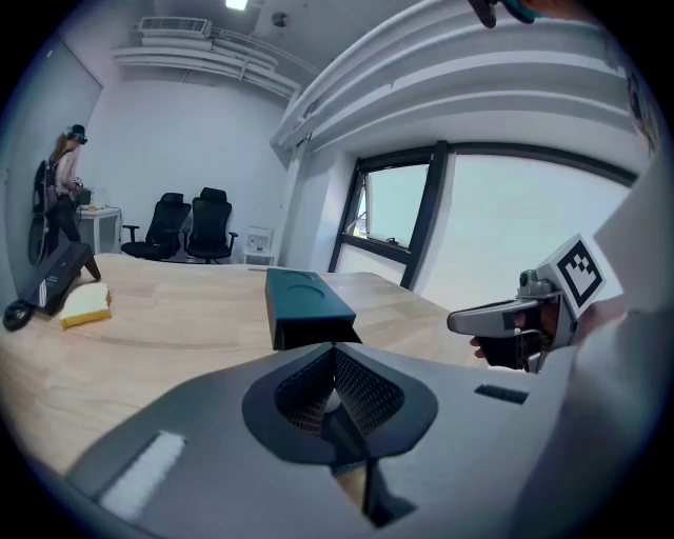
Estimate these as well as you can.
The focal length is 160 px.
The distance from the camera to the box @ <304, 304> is 29 centimetres.
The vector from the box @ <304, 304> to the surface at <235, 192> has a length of 234 centimetres.
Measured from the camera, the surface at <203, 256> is 144 centimetres away.
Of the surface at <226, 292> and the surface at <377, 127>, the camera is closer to the surface at <226, 292>.
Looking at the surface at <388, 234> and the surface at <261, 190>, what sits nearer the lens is the surface at <388, 234>.
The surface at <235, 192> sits 186 centimetres from the camera.
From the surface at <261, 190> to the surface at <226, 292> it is 222 centimetres.
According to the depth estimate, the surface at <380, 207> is 164 centimetres from the camera.
